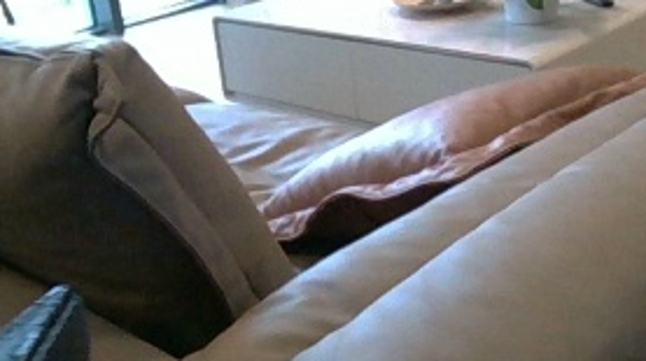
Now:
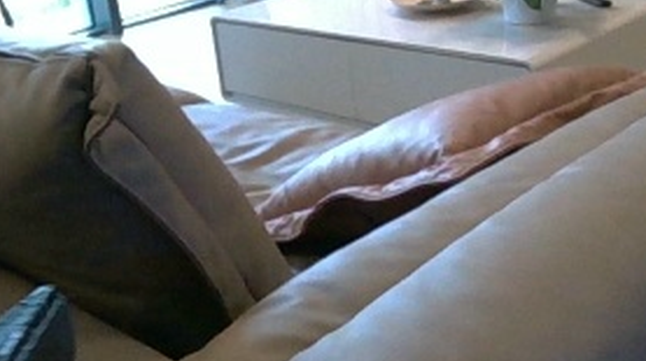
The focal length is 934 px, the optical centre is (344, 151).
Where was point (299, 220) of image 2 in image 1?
[301, 219]
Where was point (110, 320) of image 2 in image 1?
[114, 318]
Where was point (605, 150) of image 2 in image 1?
[608, 149]
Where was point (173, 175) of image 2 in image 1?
[177, 174]
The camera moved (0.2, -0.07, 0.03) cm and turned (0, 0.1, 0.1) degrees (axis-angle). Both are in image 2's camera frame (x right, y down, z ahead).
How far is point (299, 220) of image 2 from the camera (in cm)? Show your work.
Match in image 1: (301, 219)
Lens distortion: small
Without the rotation = (301, 219) rotated by (0, -0.1, -0.1) degrees = (299, 219)
Shift in y = 219 - 220 = -1 px, too small to triangulate
Estimated depth: about 115.0 cm
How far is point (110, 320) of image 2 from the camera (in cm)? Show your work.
Match in image 1: (114, 318)
Lens distortion: small
Without the rotation = (114, 318) rotated by (0, -0.1, -0.1) degrees = (113, 318)
Shift in x = 113 - 110 = 3 px, too small to triangulate
Estimated depth: about 74.0 cm
